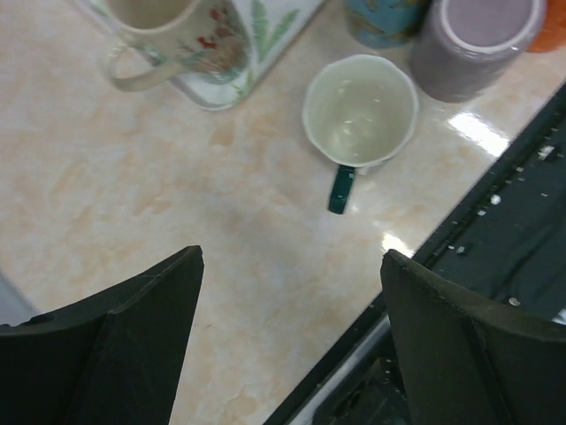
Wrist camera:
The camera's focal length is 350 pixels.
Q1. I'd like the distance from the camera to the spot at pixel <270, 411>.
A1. Looks like 37.7 centimeters.

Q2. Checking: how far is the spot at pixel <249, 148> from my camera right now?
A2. 38.7 centimeters, roughly.

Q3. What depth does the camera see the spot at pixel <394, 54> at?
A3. 35.8 centimeters or so.

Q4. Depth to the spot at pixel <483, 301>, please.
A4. About 9.0 centimeters from the camera.

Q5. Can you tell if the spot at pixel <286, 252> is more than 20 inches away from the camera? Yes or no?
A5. no

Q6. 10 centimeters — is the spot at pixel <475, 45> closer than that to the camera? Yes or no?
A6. no

